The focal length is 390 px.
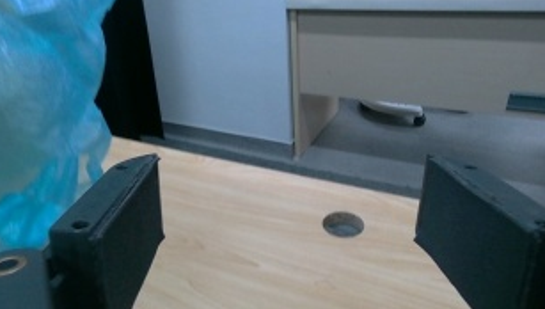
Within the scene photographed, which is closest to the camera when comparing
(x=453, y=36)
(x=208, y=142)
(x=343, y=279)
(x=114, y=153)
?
(x=343, y=279)

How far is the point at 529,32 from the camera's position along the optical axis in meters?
1.192

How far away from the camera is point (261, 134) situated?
5.999ft

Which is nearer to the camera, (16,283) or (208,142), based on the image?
(16,283)

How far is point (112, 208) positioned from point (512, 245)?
0.074 m

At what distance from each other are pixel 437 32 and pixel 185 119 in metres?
1.245

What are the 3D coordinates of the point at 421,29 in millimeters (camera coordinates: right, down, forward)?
(506, -426, 1327)

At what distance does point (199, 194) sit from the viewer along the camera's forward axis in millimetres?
540

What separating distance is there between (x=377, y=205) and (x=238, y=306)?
226mm

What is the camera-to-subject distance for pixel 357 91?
1550mm

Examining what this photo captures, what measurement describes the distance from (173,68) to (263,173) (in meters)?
1.446

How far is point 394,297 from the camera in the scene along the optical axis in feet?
1.220

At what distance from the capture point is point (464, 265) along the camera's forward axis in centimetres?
8.5

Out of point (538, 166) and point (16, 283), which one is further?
point (538, 166)

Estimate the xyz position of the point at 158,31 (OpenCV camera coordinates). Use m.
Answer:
(-0.539, -0.585, 1.802)

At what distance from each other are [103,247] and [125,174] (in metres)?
0.024

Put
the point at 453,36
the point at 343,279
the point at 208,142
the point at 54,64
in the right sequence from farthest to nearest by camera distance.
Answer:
the point at 208,142 > the point at 453,36 > the point at 343,279 > the point at 54,64

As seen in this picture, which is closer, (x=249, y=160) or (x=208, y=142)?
(x=249, y=160)

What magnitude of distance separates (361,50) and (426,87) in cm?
27.4

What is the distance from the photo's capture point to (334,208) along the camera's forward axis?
0.498m

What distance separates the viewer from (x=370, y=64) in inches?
57.95

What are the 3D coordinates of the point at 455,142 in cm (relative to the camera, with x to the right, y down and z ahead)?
(85.0, -5.4, 182.8)

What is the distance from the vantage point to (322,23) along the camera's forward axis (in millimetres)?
1476
